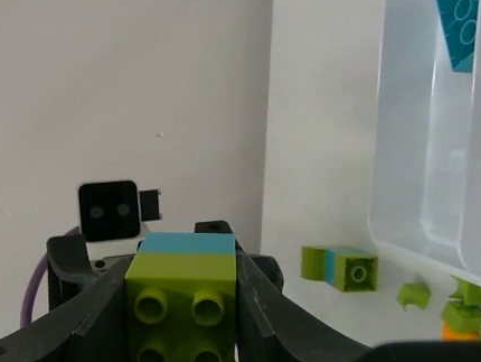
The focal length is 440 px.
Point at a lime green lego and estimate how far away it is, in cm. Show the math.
Position in the image: (414, 293)
Endpoints: (397, 297), (429, 295)
Size in the image = √((429 − 397)² + (297 − 295)²) = 32 px
Real size ≈ 2.2 cm
Depth = focal length × real size / size in the image = 440 × 2.2 / 32 = 30.3 cm
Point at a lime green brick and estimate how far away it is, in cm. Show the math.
Position in the image: (312, 253)
Endpoints: (312, 279), (314, 245)
Size in the image = √((314 − 312)² + (279 − 245)²) = 34 px
Real size ≈ 3.2 cm
Depth = focal length × real size / size in the image = 440 × 3.2 / 34 = 41.4 cm
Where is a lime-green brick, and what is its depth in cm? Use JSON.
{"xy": [180, 294], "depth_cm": 12.3}
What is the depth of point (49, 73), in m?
0.690
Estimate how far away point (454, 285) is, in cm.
28.8
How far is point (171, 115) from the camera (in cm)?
73.5
